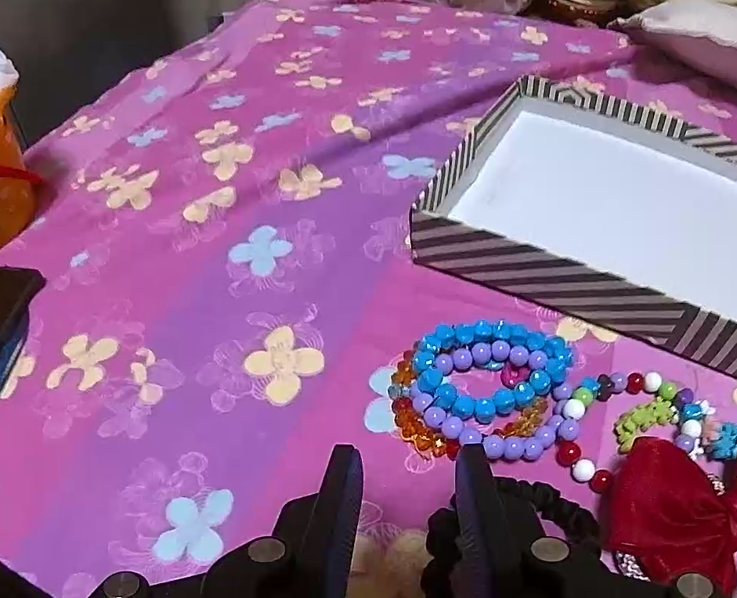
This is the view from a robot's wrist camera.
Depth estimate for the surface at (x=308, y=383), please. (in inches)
Around 8.8 in.

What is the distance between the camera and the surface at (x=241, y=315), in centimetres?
Looks like 25.6 cm.

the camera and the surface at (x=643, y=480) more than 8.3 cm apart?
yes

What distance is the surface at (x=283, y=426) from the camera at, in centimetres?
It's 20.9 cm away.

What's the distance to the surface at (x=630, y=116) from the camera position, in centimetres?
Close to 34.1 cm.

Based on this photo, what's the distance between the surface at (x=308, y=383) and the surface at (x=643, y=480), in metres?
Just about 0.153 m.

